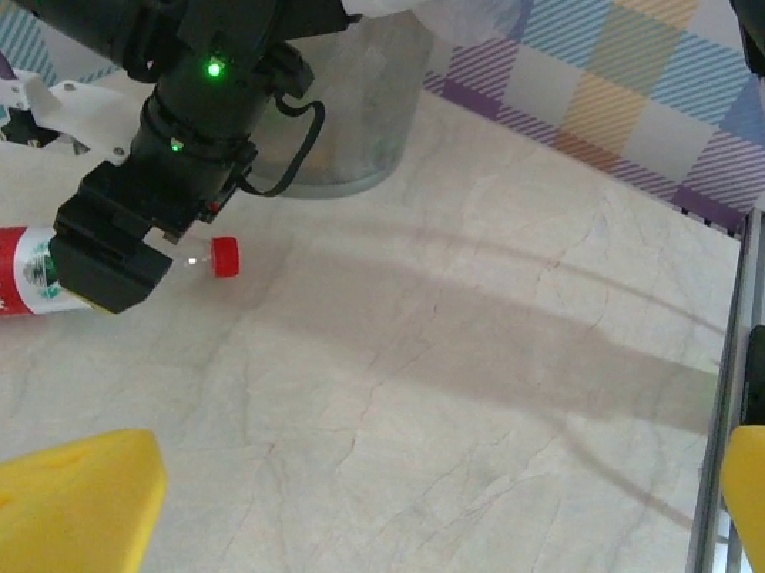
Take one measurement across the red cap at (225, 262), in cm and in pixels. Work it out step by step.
Actual size ≈ 3.2 cm
Edges: (225, 237), (225, 277)
Apparent size = 277 - 237 = 40 px
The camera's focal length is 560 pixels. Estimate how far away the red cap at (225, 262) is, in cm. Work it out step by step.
Distance = focal length * actual size / apparent size = 560 * 3.2 / 40 = 44.8 cm
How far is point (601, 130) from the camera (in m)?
0.734
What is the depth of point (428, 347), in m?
0.456
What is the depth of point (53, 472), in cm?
7.3
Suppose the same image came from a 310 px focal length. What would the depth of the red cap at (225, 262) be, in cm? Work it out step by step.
Distance = focal length * actual size / apparent size = 310 * 3.2 / 40 = 24.8 cm
